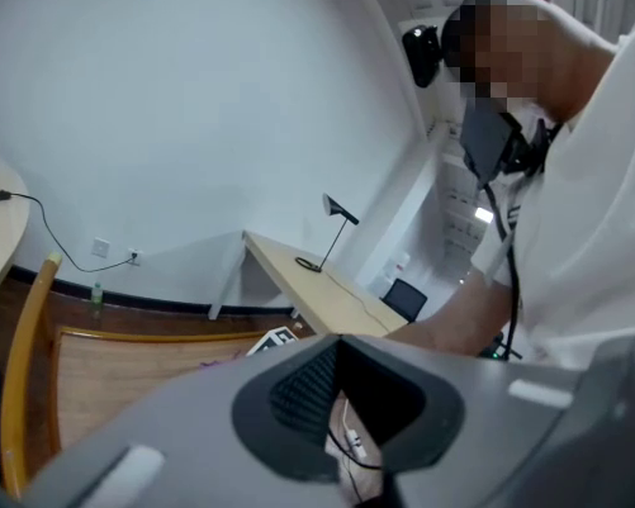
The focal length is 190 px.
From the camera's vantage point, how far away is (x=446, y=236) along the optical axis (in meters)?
4.435

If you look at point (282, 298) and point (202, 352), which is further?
point (282, 298)

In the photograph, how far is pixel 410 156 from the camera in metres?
1.889

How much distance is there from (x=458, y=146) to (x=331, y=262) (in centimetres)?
209.2

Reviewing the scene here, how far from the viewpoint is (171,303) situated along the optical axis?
1.050 m

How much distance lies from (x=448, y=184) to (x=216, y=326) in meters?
4.121

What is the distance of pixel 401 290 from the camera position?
2156mm

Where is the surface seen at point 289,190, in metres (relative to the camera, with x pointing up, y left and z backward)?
(0.422, 0.188, -1.226)

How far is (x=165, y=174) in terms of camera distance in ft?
2.417

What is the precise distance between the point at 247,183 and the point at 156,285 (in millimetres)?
821

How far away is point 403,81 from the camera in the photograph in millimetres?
1213

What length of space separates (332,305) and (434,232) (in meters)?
4.034

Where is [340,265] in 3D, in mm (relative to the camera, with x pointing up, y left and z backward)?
(-125, -247, -2057)

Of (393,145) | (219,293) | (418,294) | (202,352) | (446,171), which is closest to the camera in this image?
(202,352)

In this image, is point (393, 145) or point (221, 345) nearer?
point (221, 345)

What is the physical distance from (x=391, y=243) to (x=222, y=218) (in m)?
1.790

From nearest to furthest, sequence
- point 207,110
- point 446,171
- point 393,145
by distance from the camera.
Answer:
point 207,110, point 393,145, point 446,171

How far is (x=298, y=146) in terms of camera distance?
109.5 cm

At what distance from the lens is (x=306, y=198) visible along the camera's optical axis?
134.1 cm

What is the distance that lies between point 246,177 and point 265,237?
0.428 metres

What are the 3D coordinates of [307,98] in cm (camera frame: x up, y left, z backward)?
(93.8, 7.0, -94.6)

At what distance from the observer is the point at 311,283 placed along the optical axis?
996 millimetres

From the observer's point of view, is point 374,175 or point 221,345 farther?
point 374,175
